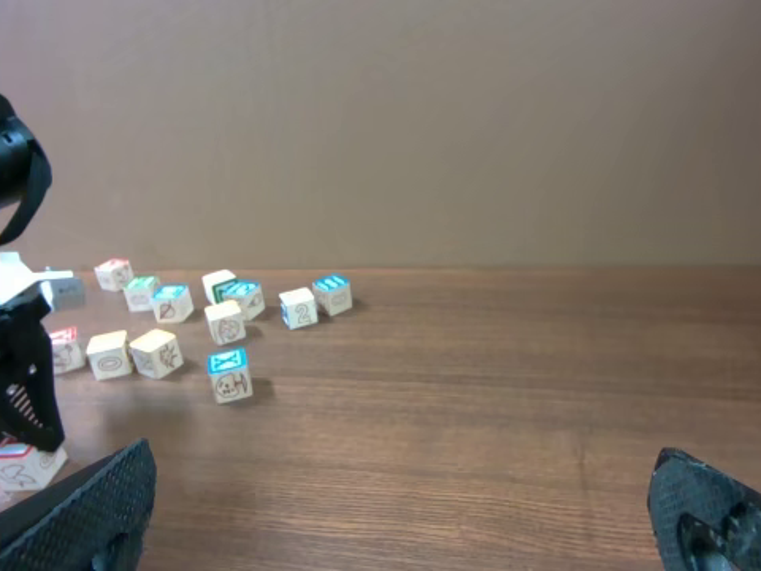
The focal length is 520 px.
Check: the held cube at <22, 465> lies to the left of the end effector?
Yes
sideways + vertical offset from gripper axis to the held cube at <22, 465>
Left 250 mm; down 175 mm
